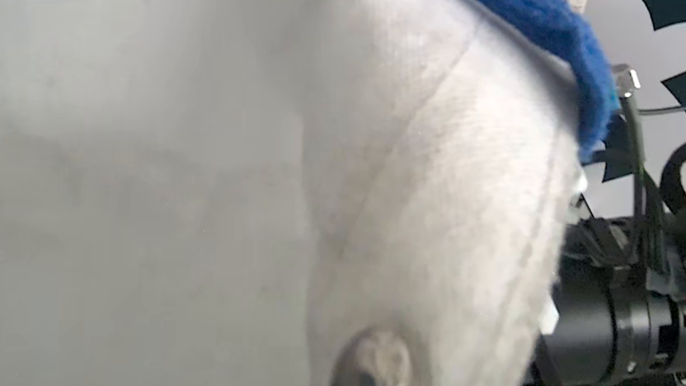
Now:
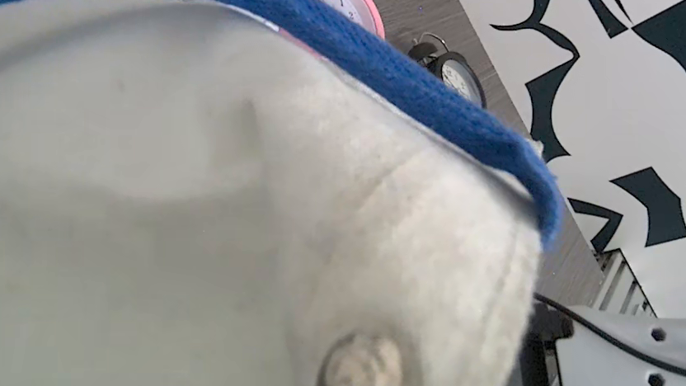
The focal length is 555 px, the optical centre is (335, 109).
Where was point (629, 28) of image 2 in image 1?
out of view
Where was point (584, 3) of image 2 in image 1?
out of view
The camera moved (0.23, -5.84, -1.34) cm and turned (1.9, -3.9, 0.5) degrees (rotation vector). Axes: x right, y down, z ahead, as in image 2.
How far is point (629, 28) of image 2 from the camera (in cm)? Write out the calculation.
Same point in image 1: out of view, so can't triangulate
Depth ≈ 70.5 cm
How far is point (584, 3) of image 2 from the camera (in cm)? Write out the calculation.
Same point in image 1: out of view, so can't triangulate
Depth ≈ 73.3 cm
